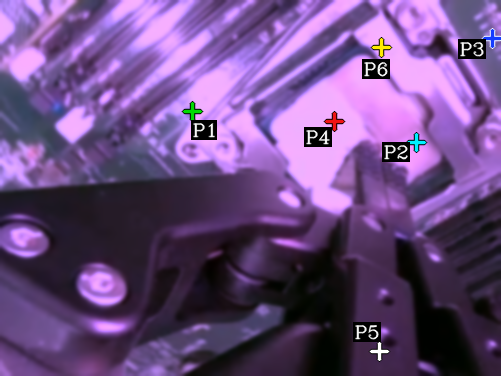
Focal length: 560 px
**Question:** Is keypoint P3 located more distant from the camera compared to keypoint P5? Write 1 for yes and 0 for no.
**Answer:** 1

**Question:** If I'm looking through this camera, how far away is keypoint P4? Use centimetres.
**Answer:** 16.8 centimetres.

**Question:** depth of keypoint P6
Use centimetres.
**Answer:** 15.4 centimetres.

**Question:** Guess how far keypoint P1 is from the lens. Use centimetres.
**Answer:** 18.1 centimetres.

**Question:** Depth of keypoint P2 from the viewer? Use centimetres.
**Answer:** 16.7 centimetres.

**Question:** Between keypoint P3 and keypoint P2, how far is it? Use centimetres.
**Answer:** 3.7 centimetres.

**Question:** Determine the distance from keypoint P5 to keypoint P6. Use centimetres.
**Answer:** 10.2 centimetres.

